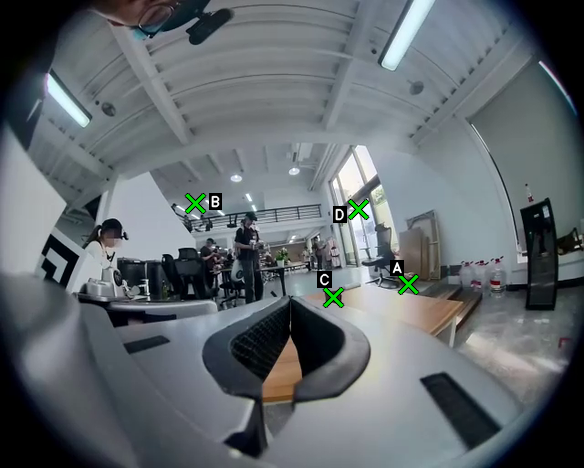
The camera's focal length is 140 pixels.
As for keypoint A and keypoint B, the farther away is keypoint B.
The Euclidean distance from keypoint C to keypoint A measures 7 feet.
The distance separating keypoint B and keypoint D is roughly 26 feet.
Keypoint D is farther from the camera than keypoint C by 13 feet.
